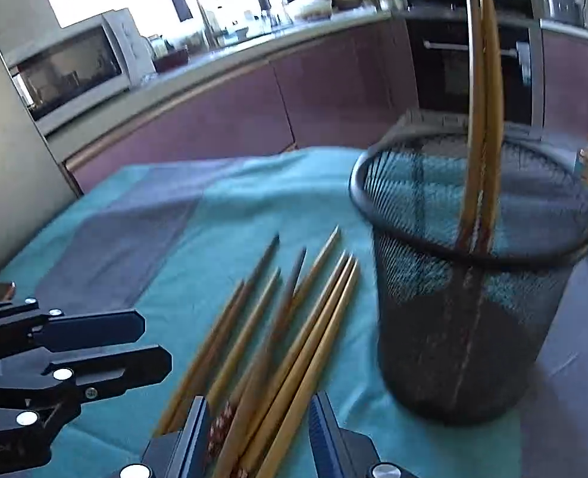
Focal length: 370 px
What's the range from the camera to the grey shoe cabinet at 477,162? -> I can't tell, because I don't see any grey shoe cabinet.
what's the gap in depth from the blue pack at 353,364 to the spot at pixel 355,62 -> This image doesn't seem to have a blue pack in it.
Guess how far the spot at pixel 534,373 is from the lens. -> About 14.4 centimetres.
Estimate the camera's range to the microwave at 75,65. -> About 73.7 centimetres.
